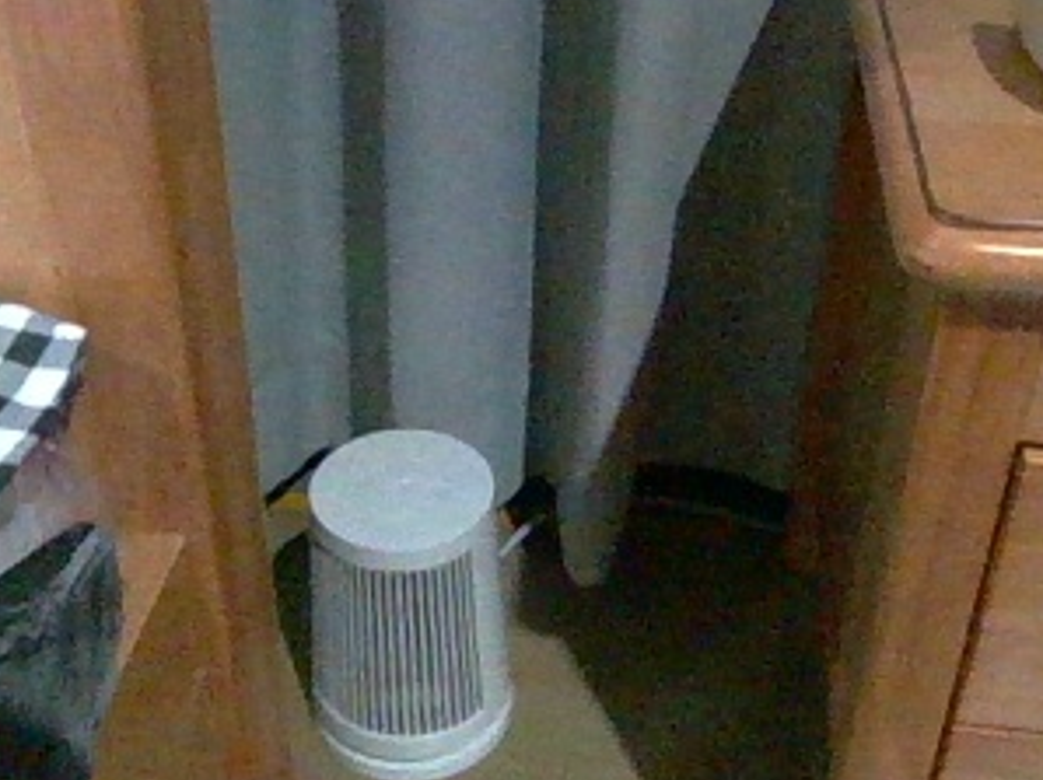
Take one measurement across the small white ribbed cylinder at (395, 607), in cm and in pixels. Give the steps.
True span ≈ 12.4 cm
Endpoints: (308, 612), (503, 601)
Apparent span = √((503 − 308)² + (612 − 601)²) = 195 px
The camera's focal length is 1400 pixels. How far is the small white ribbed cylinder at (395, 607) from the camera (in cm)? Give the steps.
Depth = focal length × true span / apparent span = 1400 × 12.4 / 195 = 89.0 cm
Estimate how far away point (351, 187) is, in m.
0.927
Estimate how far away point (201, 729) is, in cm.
47.6
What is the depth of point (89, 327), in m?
0.411
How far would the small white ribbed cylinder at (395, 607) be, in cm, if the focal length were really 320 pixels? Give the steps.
Depth = focal length × true span / apparent span = 320 × 12.4 / 195 = 20.3 cm
